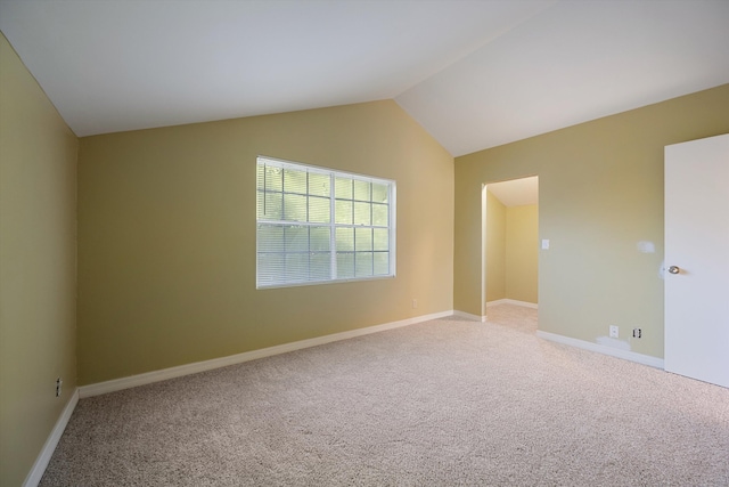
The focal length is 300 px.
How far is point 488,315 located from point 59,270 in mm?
5177

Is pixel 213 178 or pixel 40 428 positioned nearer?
pixel 40 428

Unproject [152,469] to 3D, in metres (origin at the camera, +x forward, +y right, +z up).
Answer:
(1.60, -1.12, -1.19)

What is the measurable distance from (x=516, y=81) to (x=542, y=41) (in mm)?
529

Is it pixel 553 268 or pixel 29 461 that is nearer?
pixel 29 461

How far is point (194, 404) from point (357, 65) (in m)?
2.90

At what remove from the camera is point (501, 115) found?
3.76 m

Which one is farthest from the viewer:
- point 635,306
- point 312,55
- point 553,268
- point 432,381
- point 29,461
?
point 553,268

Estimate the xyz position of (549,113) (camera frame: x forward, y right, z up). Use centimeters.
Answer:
(349, 213, 149)

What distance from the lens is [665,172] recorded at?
285 cm

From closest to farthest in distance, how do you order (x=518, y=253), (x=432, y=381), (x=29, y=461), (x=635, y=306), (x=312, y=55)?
(x=29, y=461)
(x=312, y=55)
(x=432, y=381)
(x=635, y=306)
(x=518, y=253)

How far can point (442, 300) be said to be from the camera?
4.90 meters

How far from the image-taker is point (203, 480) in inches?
60.0

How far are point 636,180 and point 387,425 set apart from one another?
3418 millimetres

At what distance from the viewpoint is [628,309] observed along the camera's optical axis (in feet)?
10.4

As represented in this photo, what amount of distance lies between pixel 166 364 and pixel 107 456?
1044 mm

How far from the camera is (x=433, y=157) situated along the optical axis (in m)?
4.78

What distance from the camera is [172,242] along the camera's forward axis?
8.89 feet

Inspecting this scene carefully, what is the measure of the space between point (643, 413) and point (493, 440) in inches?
48.4

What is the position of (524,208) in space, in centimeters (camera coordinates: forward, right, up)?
(586, 309, 68)

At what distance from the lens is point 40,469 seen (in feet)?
5.09

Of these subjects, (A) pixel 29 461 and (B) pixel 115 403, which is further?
(B) pixel 115 403

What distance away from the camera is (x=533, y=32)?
8.52ft
